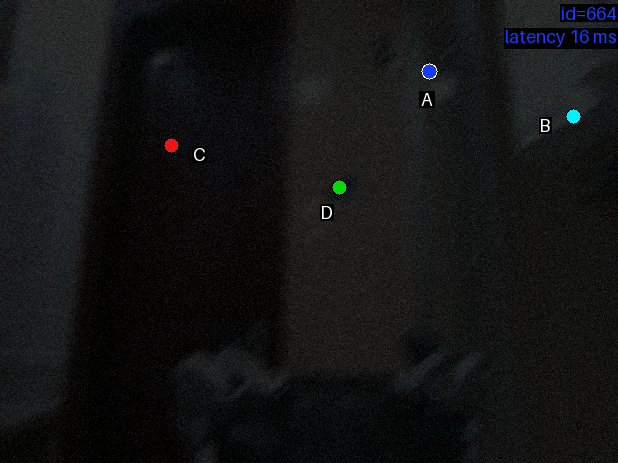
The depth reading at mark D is 1.25 meters.
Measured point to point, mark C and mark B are 1.39 meters apart.
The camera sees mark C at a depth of 1.41 meters.
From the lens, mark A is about 1.25 meters away.
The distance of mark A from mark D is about 0.50 meters.
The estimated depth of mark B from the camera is 0.53 meters.
